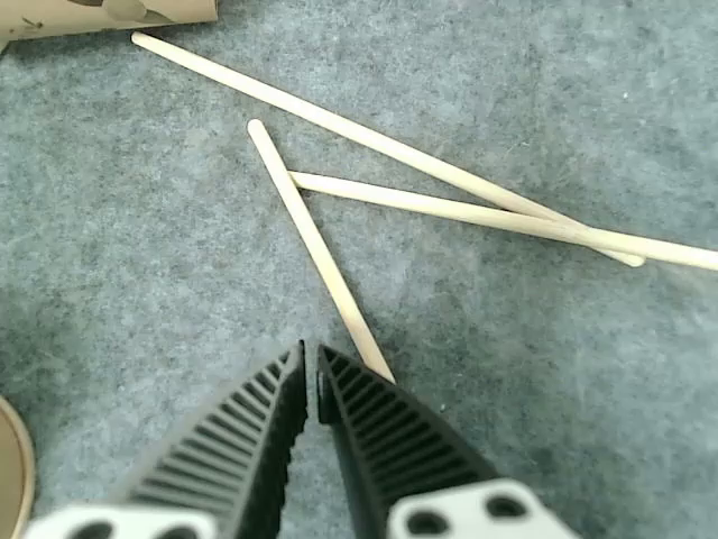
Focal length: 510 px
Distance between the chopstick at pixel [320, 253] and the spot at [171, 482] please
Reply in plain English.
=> 2.7 in
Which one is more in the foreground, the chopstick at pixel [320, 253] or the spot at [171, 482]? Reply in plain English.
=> The spot at [171, 482] is closer.
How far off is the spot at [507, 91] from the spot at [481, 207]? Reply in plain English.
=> ~1.5 in
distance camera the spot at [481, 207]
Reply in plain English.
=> Looks like 5.5 in.
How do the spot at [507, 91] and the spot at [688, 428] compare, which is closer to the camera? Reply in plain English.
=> the spot at [688, 428]
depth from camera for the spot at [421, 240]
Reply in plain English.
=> Maybe 5.5 in.
